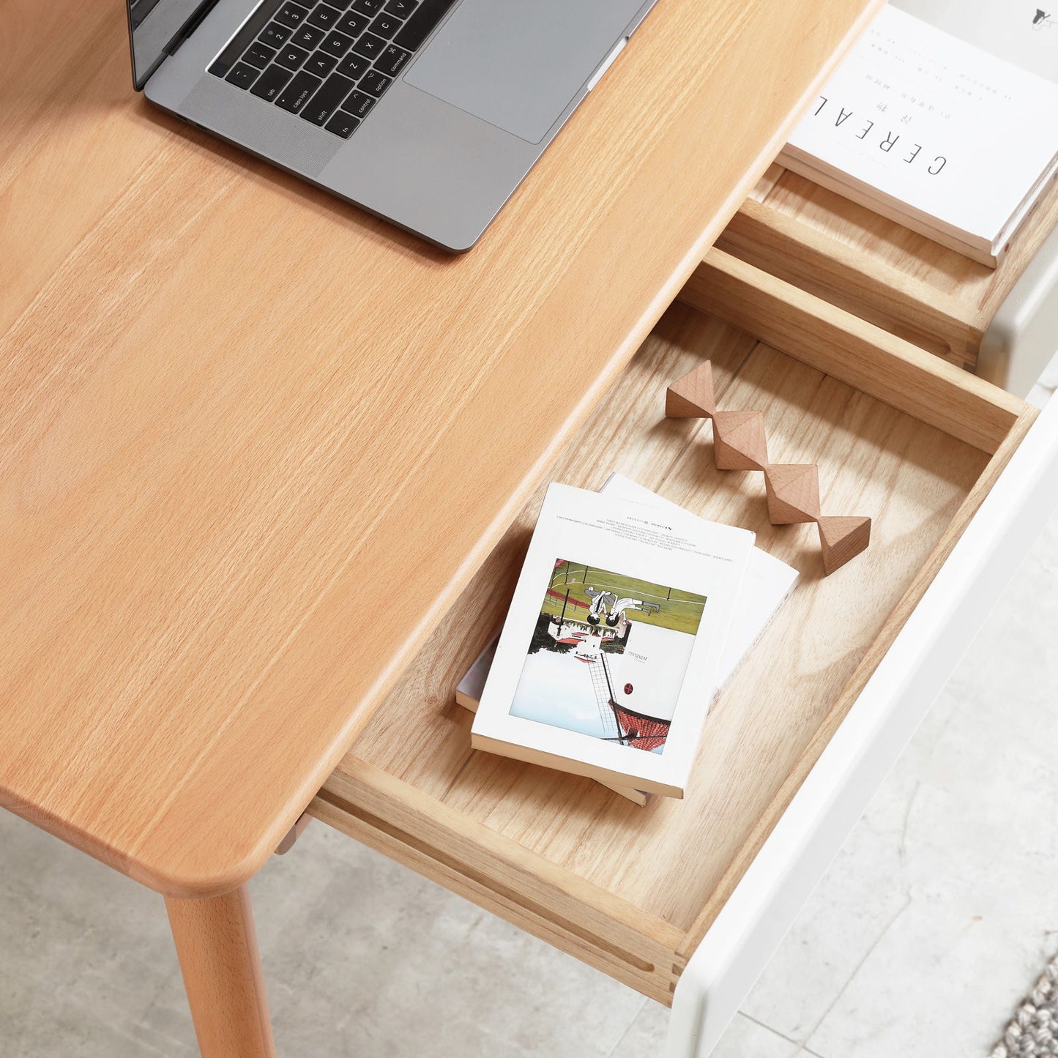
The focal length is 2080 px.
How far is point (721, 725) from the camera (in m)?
1.50
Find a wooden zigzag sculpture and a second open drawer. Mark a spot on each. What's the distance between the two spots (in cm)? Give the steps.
Wooden zigzag sculpture: pixel (777, 476), depth ≈ 157.0 cm
Second open drawer: pixel (785, 680), depth ≈ 152.4 cm
Difference in the image plane ≈ 15.1 cm
Depth difference = 157.0 - 152.4 = 4.6 cm
Straight-line distance = √(difference in the image plane² + depth difference²) = √(15.1² + 4.6²) = 15.8 cm
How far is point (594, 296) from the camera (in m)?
1.38
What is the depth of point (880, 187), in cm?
165.5
